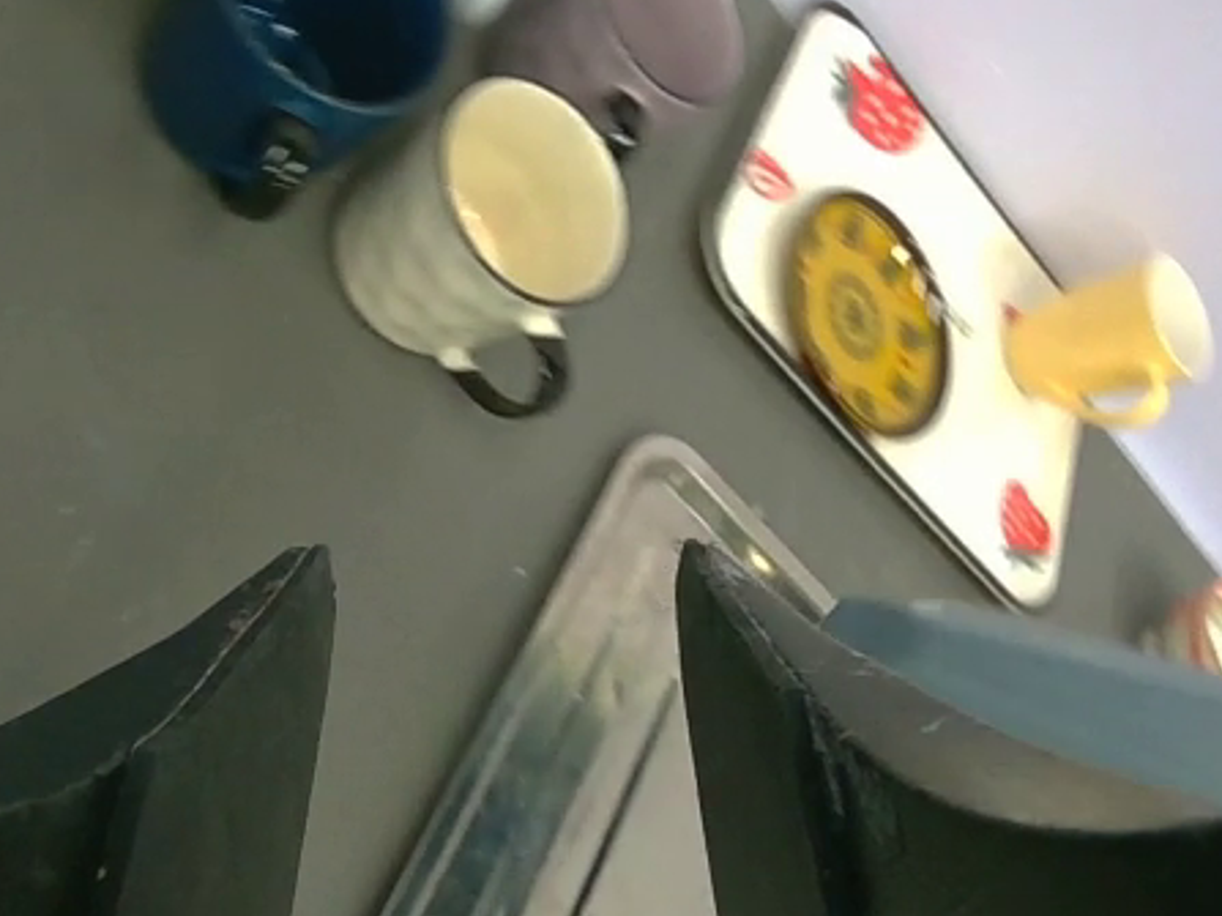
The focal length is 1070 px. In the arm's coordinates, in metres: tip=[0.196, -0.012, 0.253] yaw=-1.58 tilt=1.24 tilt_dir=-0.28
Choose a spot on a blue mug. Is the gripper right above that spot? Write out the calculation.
Blue mug: at (302, 31)
Spot straight below the gripper: (41, 669)
Error right in the picture ≈ 0.064 m
Error up in the picture ≈ 0.248 m
Picture right, in the arm's axes = (cos(yaw), sin(yaw)) = (cos(-1.58), sin(-1.58)) = (-0.009, -1.000)
Picture up, in the arm's axes = (-sin(yaw), cos(yaw)) = (1.000, -0.009)
Move = error right · picture right + error up · picture up = 0.064 · (-0.009, -1.000) + 0.248 · (1.000, -0.009) = (0.247, -0.066) m
Target = tip + move = (0.196, -0.012) + (0.247, -0.066) = (0.443, -0.078) m
Length of the move = √(0.247² + (-0.066)²) = 0.256 m
Lined up (within 0.02 m)? 0.256 ≥ 0.02, so no
